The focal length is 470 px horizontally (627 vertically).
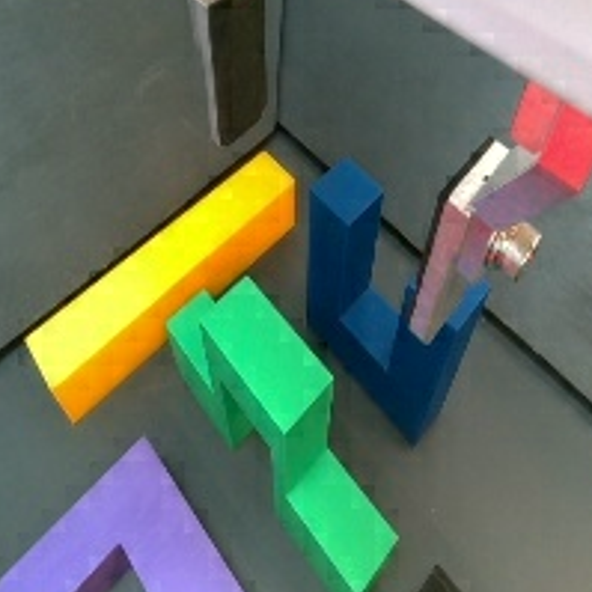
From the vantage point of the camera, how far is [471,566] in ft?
0.868

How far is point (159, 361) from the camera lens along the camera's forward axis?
0.325m

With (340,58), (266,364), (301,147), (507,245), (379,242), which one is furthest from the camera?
(301,147)

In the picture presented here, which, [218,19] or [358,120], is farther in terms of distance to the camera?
[358,120]

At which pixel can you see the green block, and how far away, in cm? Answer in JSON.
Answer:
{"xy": [275, 406], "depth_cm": 20.1}

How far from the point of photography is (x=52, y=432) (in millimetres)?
300

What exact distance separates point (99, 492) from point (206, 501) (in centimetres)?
6.2

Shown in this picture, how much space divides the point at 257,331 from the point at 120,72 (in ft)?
0.745

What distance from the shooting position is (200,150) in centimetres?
39.0

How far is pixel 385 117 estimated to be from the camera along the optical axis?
38.6 centimetres

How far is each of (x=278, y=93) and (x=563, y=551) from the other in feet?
1.155

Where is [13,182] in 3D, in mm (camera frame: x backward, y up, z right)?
(-318, 59, -195)

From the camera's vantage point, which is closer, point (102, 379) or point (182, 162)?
point (102, 379)

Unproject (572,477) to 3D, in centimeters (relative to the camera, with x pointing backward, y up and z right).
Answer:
(-28.9, -8.5, 17.3)

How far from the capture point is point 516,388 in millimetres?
317

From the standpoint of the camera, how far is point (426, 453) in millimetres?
296

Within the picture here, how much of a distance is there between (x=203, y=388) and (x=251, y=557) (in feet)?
0.257

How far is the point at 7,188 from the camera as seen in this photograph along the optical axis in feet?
1.039
